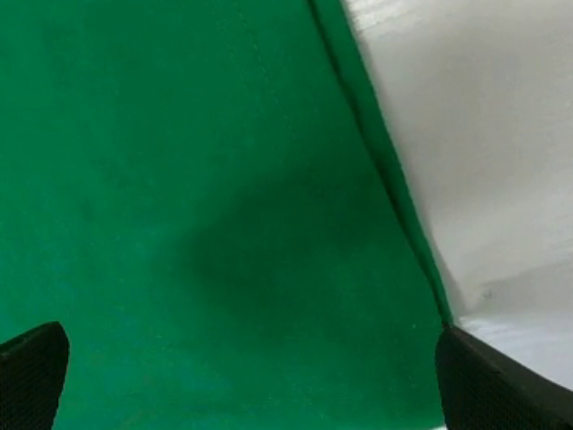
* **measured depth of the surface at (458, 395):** 13.2 centimetres
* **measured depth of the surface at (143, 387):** 19.5 centimetres
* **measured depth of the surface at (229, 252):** 17.0 centimetres
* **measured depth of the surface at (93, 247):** 18.2 centimetres
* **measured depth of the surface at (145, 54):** 15.7 centimetres
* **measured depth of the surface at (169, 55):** 15.6 centimetres
